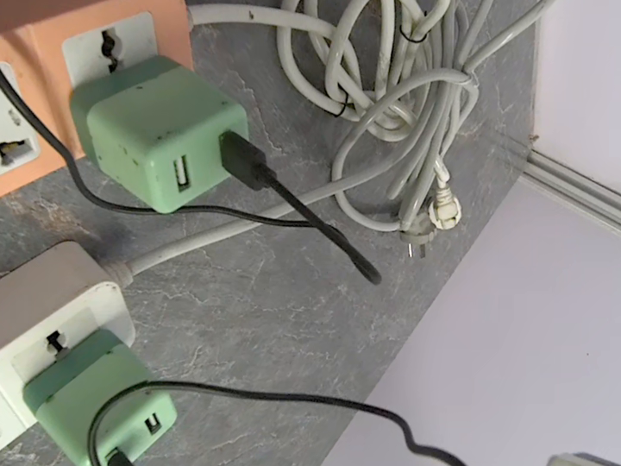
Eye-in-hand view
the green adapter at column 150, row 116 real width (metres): 0.054
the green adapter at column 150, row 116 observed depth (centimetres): 18.5
